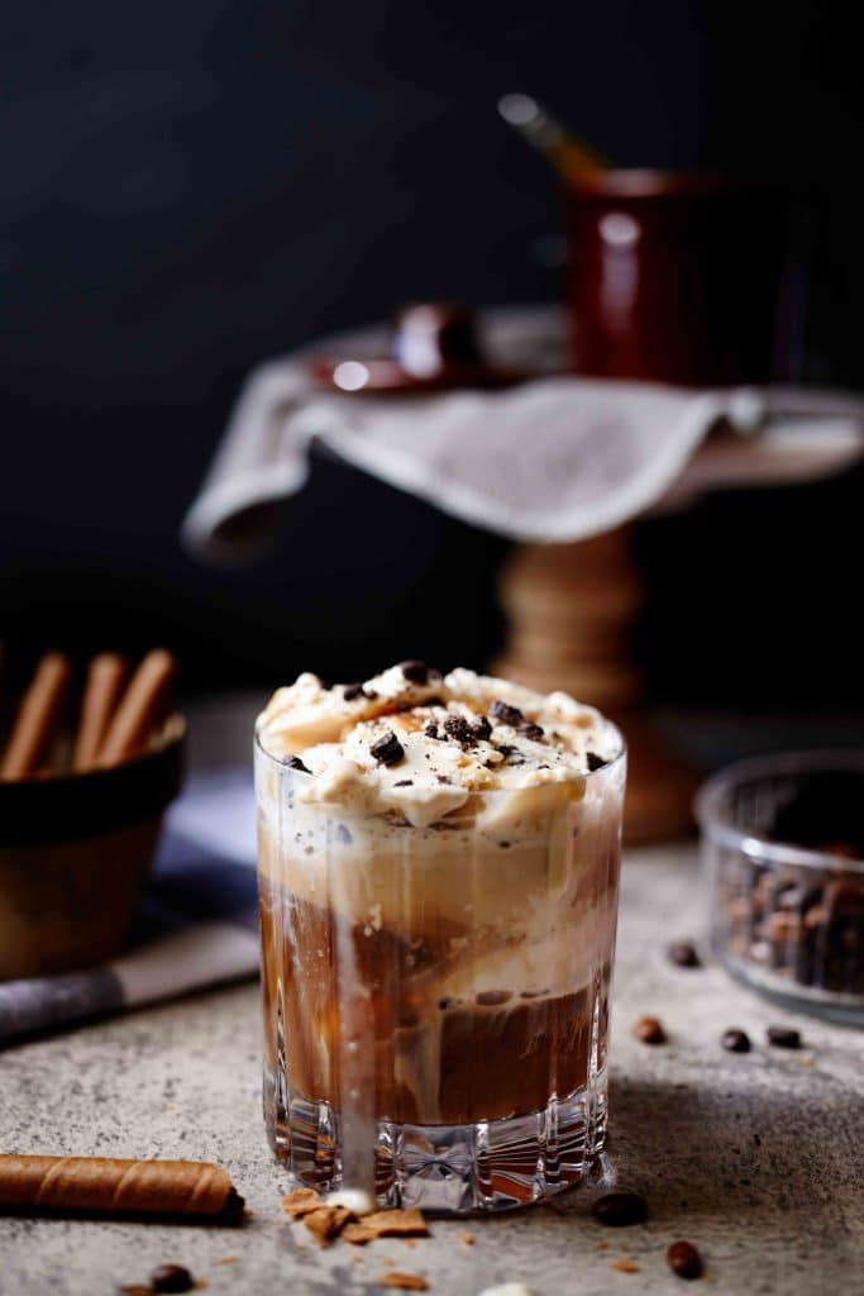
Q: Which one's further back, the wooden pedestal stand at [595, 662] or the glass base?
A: the wooden pedestal stand
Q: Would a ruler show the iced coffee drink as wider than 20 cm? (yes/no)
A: no
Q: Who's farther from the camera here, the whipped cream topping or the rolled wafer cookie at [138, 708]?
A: the rolled wafer cookie
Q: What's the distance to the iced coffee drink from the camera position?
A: 54.9 cm
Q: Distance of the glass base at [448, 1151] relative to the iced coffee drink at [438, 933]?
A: 5.5 cm
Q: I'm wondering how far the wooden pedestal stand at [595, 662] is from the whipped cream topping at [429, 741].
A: 29.1 cm
